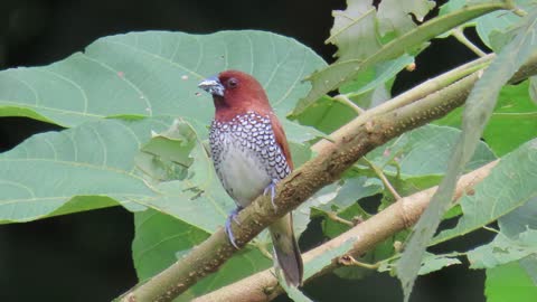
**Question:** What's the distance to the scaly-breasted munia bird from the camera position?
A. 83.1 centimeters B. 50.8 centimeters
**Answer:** A. 83.1 centimeters

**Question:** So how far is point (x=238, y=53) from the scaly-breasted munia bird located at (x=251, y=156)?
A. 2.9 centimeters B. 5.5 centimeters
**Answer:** B. 5.5 centimeters

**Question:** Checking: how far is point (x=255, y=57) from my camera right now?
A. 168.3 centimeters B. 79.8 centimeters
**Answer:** B. 79.8 centimeters

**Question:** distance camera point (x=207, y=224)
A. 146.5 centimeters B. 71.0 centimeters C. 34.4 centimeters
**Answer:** B. 71.0 centimeters

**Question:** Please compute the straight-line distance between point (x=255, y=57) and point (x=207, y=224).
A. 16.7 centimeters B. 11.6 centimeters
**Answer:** B. 11.6 centimeters

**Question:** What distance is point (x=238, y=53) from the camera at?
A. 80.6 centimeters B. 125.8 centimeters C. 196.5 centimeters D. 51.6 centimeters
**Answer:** A. 80.6 centimeters

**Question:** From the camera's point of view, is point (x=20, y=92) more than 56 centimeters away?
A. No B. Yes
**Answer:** B. Yes

